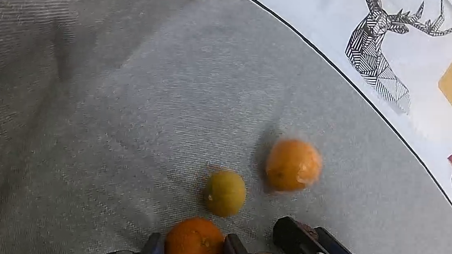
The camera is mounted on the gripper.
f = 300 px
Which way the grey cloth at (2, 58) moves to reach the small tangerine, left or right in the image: right.
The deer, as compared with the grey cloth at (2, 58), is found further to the right in the image.
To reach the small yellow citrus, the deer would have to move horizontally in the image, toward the left.
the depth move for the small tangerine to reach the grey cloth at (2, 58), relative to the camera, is closer
